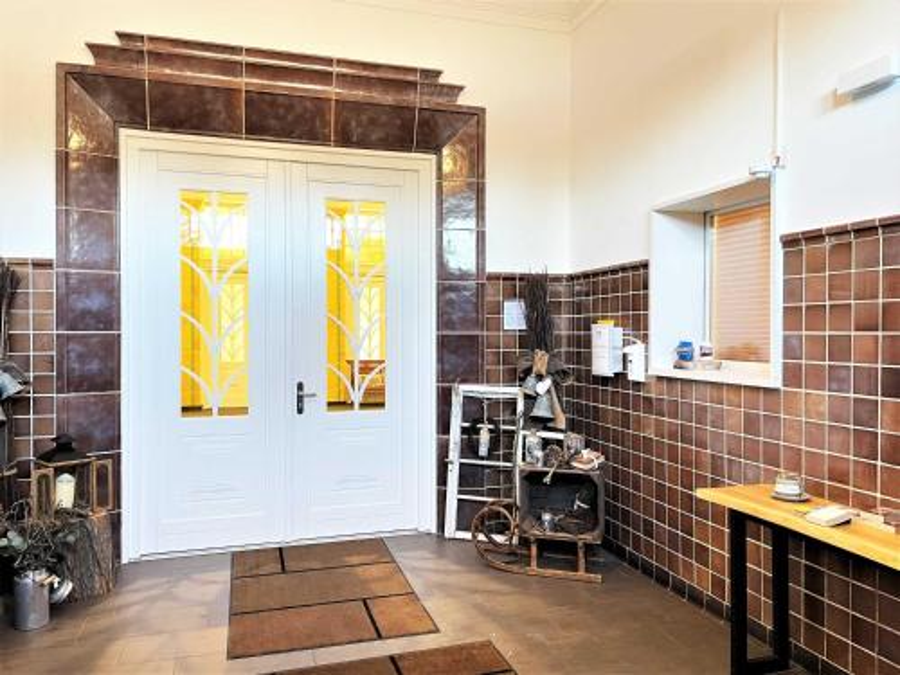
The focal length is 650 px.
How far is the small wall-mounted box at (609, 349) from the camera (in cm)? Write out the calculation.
Endpoints: (606, 321), (606, 376)
Actual span: about 31.4 cm
Apparent span = 376 - 321 = 55 px
Depth = focal length * actual span / apparent span = 650 * 31.4 / 55 = 371.1 cm
